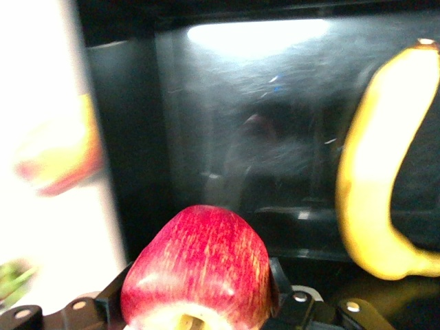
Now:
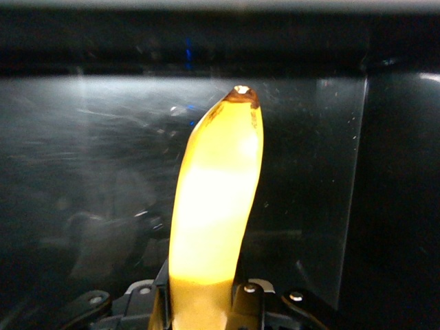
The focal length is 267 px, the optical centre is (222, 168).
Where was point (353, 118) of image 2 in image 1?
out of view
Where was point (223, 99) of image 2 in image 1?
moved
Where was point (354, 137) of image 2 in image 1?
out of view
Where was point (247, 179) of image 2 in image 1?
out of view
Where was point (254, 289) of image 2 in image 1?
on the gripper
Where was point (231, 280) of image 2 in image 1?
moved
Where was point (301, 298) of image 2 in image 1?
on the gripper
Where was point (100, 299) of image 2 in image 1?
on the gripper
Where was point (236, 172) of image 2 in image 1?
out of view
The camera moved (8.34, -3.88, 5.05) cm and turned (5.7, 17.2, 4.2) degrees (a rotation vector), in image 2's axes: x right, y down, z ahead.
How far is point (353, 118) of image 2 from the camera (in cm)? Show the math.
Same point in image 1: out of view, so can't triangulate
Depth: about 18.6 cm
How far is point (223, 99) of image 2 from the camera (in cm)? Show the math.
Same point in image 1: it moved, so can't triangulate
Depth: about 10.9 cm
